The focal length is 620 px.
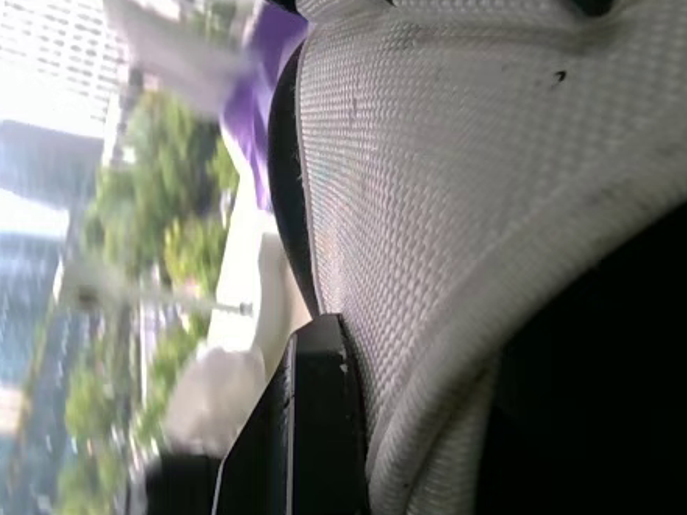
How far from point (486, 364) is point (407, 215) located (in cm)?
2.2

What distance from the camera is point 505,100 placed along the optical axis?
0.210ft

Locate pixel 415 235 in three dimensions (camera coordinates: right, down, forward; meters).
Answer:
(0.008, -0.002, 0.069)

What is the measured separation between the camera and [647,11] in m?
0.061

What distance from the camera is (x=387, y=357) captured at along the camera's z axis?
67 millimetres

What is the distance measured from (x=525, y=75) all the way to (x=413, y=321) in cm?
2.7

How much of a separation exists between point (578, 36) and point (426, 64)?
0.021 meters

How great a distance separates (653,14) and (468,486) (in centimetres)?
4.8

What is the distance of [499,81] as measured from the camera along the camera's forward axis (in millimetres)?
65

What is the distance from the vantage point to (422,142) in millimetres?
74

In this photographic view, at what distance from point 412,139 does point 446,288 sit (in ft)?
0.079

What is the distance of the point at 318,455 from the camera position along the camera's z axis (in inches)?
2.39

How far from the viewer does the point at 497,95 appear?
6.5 cm

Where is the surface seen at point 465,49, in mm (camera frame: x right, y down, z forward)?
(14, -24, 72)

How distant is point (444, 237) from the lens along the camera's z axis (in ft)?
0.209

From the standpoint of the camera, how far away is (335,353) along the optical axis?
7.3 centimetres

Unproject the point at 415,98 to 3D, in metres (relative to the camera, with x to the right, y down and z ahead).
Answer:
(0.009, -0.020, 0.079)
